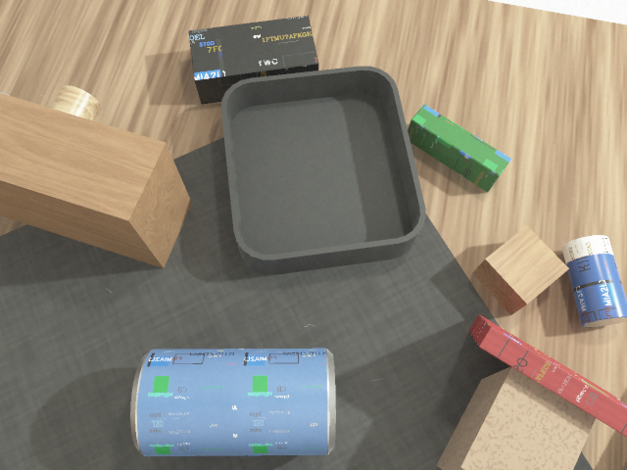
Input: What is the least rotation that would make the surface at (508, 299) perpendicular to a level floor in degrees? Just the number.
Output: 0
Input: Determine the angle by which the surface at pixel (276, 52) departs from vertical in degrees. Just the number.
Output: 90
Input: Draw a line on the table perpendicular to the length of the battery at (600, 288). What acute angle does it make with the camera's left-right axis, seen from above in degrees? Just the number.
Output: 7
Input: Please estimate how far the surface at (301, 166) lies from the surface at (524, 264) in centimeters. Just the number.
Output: 18.6
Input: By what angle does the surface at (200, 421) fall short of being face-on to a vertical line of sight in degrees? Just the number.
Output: 26
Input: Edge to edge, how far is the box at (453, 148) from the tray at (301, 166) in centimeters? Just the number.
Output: 0.7
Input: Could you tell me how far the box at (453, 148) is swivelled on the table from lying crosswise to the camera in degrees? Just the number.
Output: 37
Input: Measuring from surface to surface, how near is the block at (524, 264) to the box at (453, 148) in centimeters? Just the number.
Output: 4.4
